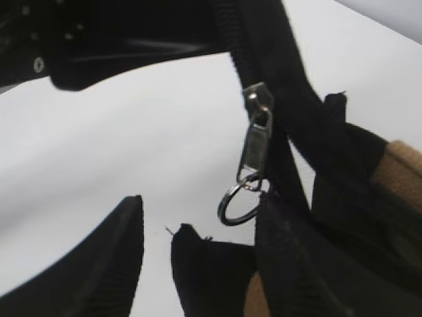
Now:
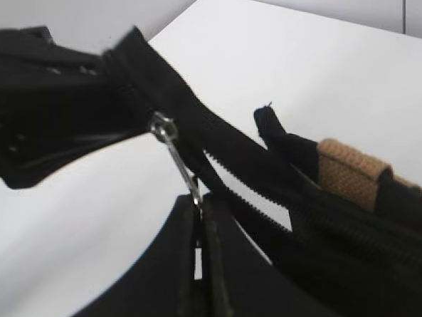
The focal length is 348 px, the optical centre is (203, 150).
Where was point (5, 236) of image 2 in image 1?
[8, 158]
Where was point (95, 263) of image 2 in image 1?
[95, 205]
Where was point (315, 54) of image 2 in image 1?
[360, 57]
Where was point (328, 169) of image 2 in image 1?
[388, 168]
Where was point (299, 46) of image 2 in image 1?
[345, 45]
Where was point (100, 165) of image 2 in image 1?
[118, 113]
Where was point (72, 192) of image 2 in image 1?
[85, 133]
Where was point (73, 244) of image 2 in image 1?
[77, 183]
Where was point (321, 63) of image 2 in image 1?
[364, 68]
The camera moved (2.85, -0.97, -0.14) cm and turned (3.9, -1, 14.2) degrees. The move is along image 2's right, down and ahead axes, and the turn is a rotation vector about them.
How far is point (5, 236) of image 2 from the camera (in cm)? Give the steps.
Match in image 1: (8, 158)
Lens distortion: small
Corrected for the turn = (8, 158) rotated by (-3.9, 1, -14.2) degrees = (25, 228)
Disparity in x = 25 − 5 = 20 px
Pixels from centre = 25 − 203 = -178 px
Depth = (focal length × move right − pixels from centre × move ahead) / disparity = (348 × 2.85 − (-178) × (-0.14)) / 20 = (991.8 − 24.92) / 20 = 966.88 / 20 = 48.3 cm
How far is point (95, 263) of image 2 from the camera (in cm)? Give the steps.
Match in image 1: (95, 205)
Lens distortion: small
Corrected for the turn = (95, 205) rotated by (-3.9, 1, -14.2) degrees = (120, 254)
Disparity in x = 120 − 95 = 25 px
Pixels from centre = 120 − 203 = -83 px
Depth = (focal length × move right − pixels from centre × move ahead) / disparity = (348 × 2.85 − (-83) × (-0.14)) / 25 = (991.8 − 11.62) / 25 = 980.18 / 25 = 39.2 cm
